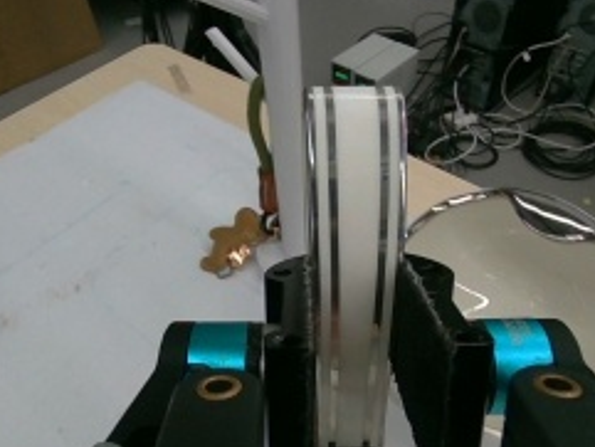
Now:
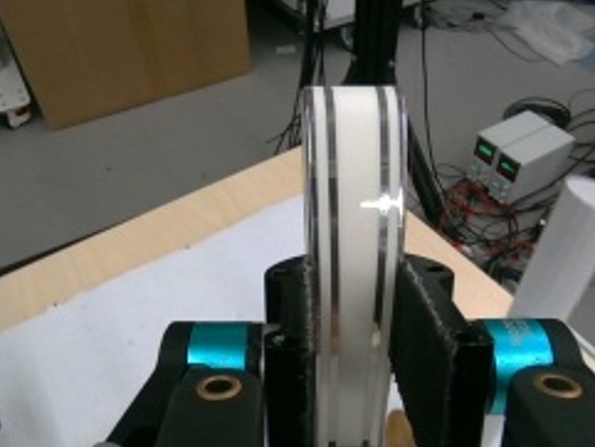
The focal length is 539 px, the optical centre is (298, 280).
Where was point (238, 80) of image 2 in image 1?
[91, 57]
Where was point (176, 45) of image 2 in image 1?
[15, 28]
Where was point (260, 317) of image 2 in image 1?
[110, 178]
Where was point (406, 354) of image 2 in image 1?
on the gripper
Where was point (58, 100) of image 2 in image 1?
out of view
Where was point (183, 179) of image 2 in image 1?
hidden
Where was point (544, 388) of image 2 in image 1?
on the gripper
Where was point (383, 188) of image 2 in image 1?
moved
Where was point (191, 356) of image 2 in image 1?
on the gripper
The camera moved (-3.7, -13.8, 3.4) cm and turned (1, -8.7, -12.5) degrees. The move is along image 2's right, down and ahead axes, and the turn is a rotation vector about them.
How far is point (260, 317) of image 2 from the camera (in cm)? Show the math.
In image 1: (110, 178)
Lens distortion: small
Without the rotation = (110, 178) rotated by (-1, 8.7, 12.5) degrees = (222, 163)
Shift in y = 163 − 317 = -154 px
Pixels from centre = 163 − 280 = -117 px
Depth = (focal length × move down − pixels from centre × move ahead) / shift = (539 × (-13.8) − (-117) × 3.4) / (-154) = (-7438.2 − (-397.8)) / (-154) = -7040.4 / (-154) = 45.7 cm
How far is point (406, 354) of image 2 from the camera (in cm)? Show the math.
In image 1: it moves with the camera, so can't triangulate
Depth by eye ≈ 9.3 cm
